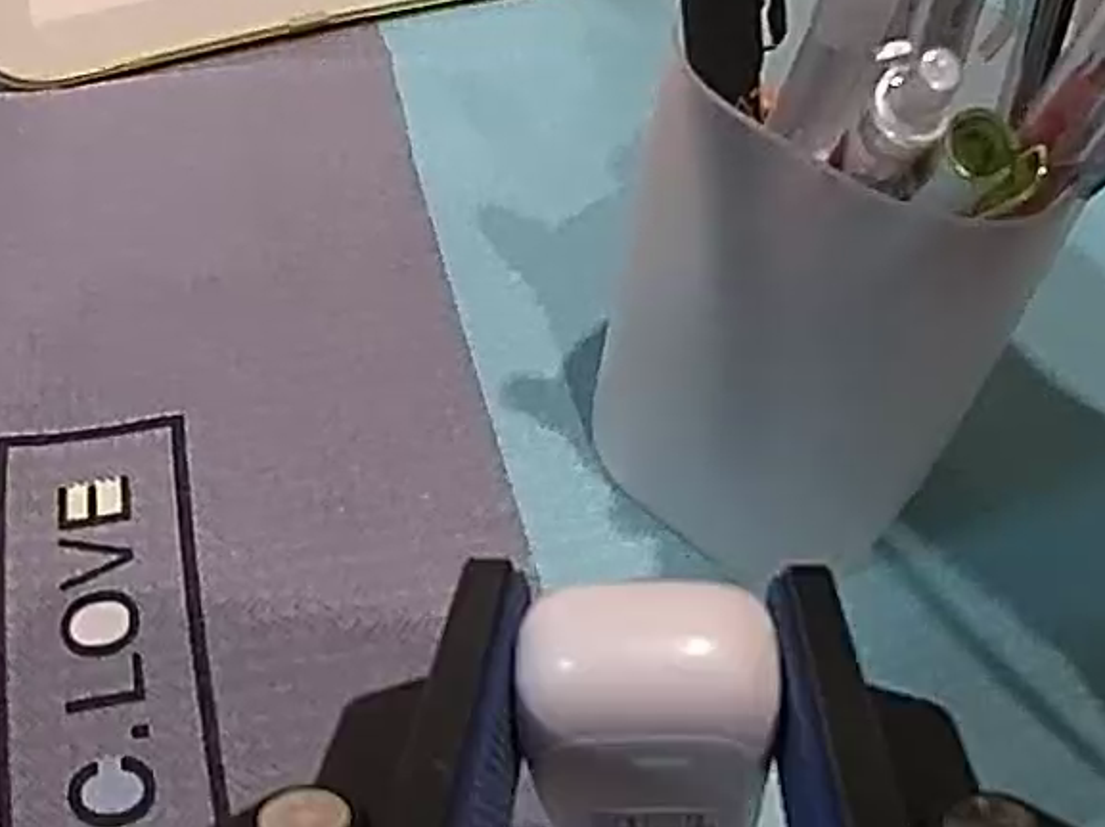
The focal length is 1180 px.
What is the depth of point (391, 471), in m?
0.220
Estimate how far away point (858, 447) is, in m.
0.185
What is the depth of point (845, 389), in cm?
17.7
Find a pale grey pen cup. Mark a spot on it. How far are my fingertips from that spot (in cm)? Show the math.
Where the fingertips would meet: pixel (661, 610), depth ≈ 13.1 cm
Pale grey pen cup: pixel (801, 337), depth ≈ 17.3 cm
Ahead = object depth − fingertip depth = 17.3 − 13.1 = 4.2 cm
Right of the fingertips ≈ 2.1 cm
Down from the fingertips ≈ -3.0 cm
Straight-line distance = √(ahead² + right² + down²) = √(4.2² + 2.1² + (-3.0)²) = 5.6 cm
